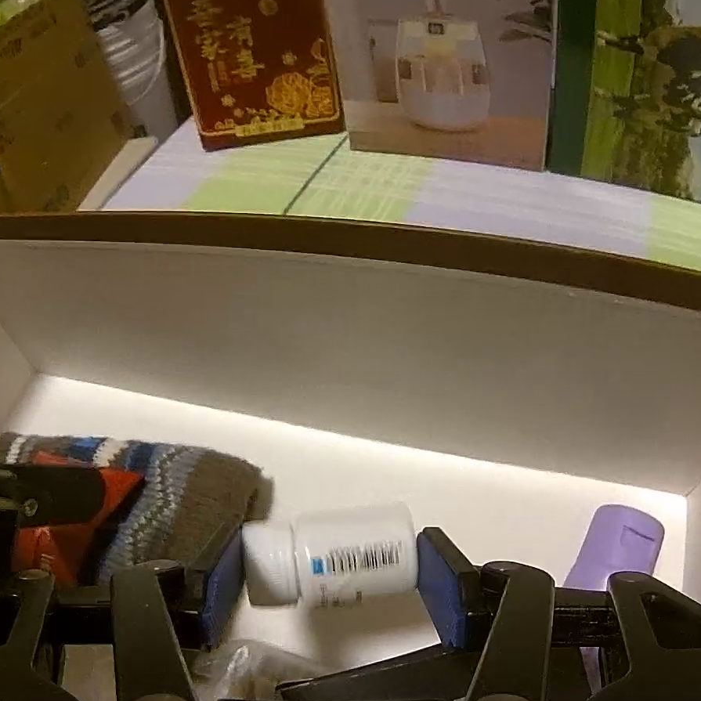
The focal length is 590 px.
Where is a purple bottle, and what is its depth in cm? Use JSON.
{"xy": [619, 547], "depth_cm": 17.5}
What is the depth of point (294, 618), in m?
0.208
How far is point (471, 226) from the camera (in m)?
0.316
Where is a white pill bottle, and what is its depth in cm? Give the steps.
Position in the image: (333, 555)
Opposite edges: (325, 511), (336, 605)
Apparent size = sqrt((336 - 325)^2 + (605 - 511)^2) = 95 px
Actual size ≈ 2.3 cm
Depth = focal length * actual size / apparent size = 590 * 2.3 / 95 = 14.3 cm
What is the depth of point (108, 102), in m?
0.993
